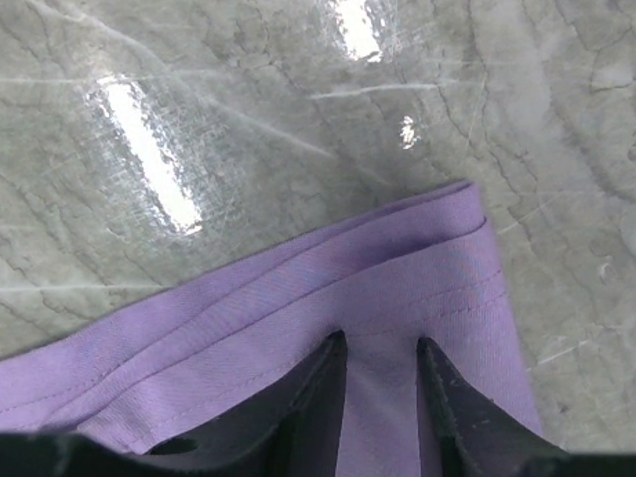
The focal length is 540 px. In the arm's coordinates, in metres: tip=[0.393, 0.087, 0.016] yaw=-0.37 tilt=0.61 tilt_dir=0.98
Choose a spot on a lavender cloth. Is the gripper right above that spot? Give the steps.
Lavender cloth: at (407, 270)
Going straight down, the gripper lands at: (378, 345)
Error right in the picture: about 0.009 m
Error up in the picture: about 0.022 m
Picture right, in the arm's axes = (cos(yaw), sin(yaw)) = (cos(-0.37), sin(-0.37)) = (0.932, -0.362)
Picture up, in the arm's axes = (-sin(yaw), cos(yaw)) = (0.362, 0.932)
Move = error right * picture right + error up * picture up = 0.009 * (0.932, -0.362) + 0.022 * (0.362, 0.932) = (0.016, 0.017) m
New position = tip + move = (0.393, 0.087) + (0.016, 0.017) = (0.409, 0.104) m
Distance to move = sqrt(0.016^2 + 0.017^2) = 0.023 m
Lined up (within 0.02 m)? 0.023 >= 0.02, so no
